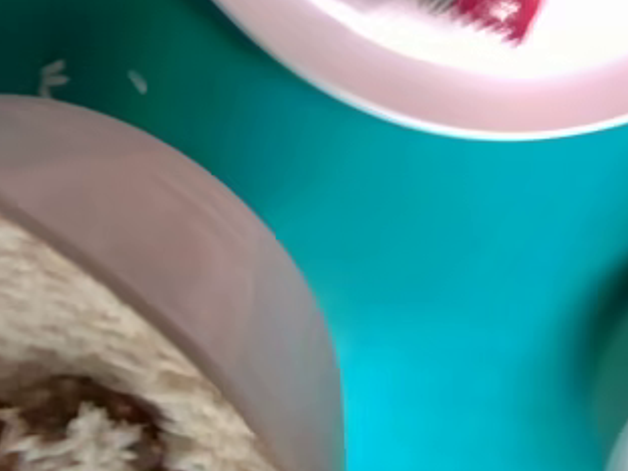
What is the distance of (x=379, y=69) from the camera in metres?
0.159

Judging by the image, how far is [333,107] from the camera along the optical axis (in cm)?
17.4

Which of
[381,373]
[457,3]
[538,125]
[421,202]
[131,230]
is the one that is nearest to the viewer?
[131,230]

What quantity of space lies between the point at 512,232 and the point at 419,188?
32mm

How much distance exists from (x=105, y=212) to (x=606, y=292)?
0.175m

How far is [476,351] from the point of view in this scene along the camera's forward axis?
8.20 inches

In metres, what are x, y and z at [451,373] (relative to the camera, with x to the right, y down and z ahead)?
(0.046, 0.046, 0.211)

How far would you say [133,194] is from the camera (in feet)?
0.275

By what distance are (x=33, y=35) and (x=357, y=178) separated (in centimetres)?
8.7

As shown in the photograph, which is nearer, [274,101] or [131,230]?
[131,230]

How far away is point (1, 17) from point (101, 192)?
0.327 ft

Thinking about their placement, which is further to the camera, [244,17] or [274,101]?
[274,101]

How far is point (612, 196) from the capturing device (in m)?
0.190

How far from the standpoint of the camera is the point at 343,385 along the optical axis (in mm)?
210

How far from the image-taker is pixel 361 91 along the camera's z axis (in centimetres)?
15.5

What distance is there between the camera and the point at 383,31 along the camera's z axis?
16.2 centimetres

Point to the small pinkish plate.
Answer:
(502, 95)

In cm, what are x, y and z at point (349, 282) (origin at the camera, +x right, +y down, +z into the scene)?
(1.1, 1.4, 19.5)
